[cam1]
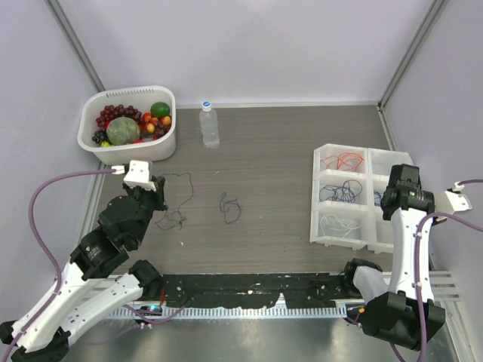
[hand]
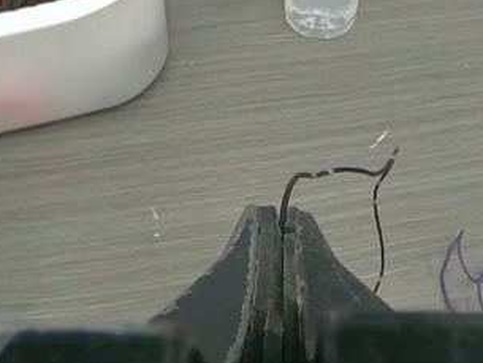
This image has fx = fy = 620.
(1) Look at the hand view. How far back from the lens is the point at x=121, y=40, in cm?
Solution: 44.0 cm.
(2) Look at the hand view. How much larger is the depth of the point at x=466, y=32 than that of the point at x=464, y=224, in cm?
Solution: 8.7 cm.
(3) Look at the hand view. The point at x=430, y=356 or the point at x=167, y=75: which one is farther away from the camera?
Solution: The point at x=167, y=75.
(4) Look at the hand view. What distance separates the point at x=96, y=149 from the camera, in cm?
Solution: 50.2 cm.
